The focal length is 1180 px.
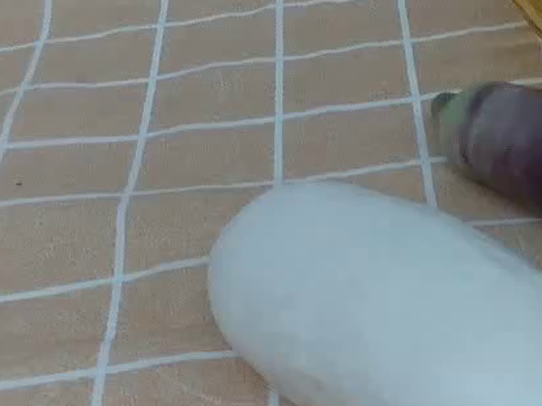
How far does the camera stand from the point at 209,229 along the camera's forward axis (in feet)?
1.207

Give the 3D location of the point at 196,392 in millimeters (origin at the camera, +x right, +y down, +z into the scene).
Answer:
(-20, 50, 313)

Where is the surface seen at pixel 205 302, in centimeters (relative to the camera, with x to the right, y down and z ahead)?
(-1.9, 2.9, 34.1)

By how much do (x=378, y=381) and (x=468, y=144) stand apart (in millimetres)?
118

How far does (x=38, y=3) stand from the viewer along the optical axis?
20.38 inches

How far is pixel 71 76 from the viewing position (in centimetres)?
46.1

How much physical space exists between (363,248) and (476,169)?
8.7 cm

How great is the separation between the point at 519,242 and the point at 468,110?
4.5 centimetres

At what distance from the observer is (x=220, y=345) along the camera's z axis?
32.5 cm

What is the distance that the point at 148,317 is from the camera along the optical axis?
0.341m

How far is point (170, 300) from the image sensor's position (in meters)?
0.344

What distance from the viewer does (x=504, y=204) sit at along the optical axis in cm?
35.0

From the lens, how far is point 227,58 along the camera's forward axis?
0.451m

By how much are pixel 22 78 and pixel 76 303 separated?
142 millimetres

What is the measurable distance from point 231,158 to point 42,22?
0.468ft

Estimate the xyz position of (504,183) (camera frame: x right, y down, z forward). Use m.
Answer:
(0.068, -0.006, 0.339)

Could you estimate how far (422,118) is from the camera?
396mm
